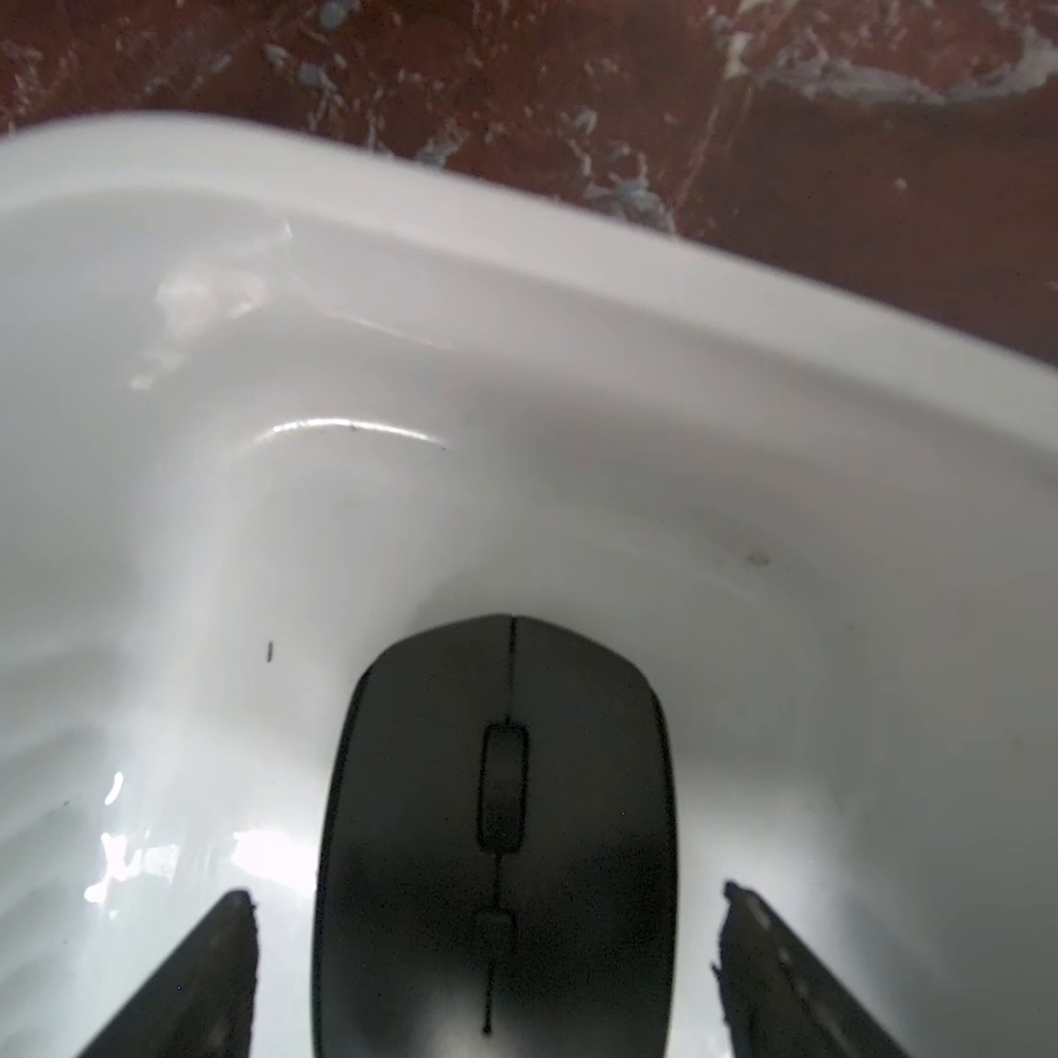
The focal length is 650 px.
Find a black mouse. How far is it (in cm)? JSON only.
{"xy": [497, 840], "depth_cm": 9.8}
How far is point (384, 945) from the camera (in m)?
0.098
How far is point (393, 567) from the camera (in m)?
0.121
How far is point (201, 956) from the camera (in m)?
0.078
